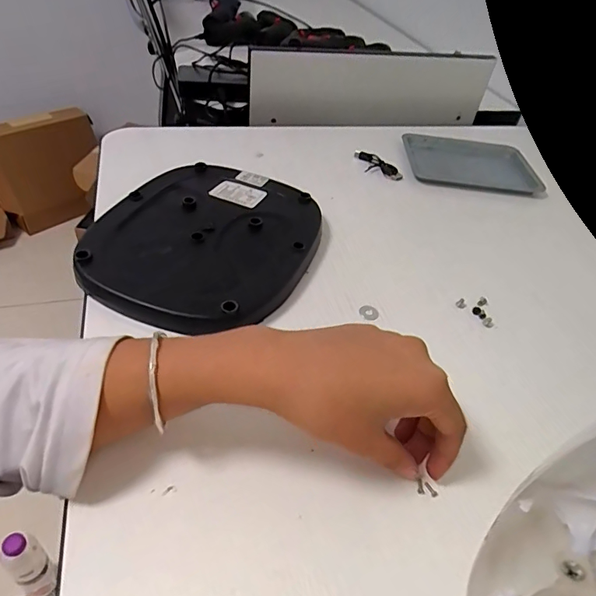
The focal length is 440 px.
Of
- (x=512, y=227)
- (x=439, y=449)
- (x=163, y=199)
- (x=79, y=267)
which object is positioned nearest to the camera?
(x=439, y=449)

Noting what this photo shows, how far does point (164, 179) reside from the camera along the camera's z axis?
45.1cm

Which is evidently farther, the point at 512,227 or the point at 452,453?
the point at 512,227

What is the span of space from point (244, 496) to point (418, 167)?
47.1 cm

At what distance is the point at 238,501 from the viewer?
0.251 meters

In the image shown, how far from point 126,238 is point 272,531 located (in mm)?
260

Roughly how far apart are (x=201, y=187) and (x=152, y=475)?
0.944 feet

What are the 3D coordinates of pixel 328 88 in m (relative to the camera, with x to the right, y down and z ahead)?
(0.046, -0.313, 0.663)

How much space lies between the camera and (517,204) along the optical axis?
0.541 m

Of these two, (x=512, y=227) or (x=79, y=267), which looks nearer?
(x=79, y=267)

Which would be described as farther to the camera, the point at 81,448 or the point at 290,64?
the point at 290,64

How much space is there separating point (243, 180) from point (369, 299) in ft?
0.627

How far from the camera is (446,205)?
20.46 inches

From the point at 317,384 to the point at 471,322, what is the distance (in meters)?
0.217

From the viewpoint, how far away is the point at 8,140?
1378 millimetres

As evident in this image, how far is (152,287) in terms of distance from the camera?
33.5 cm

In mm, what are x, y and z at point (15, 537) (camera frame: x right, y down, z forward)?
(-445, 378, 701)

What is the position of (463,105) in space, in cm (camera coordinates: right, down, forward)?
(27.8, -32.3, 74.6)

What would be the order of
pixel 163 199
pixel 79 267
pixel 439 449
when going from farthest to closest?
1. pixel 163 199
2. pixel 79 267
3. pixel 439 449

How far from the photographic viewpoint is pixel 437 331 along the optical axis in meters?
0.371

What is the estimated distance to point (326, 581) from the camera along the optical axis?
233mm

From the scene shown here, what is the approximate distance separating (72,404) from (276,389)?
105mm

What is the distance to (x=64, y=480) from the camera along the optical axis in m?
0.226
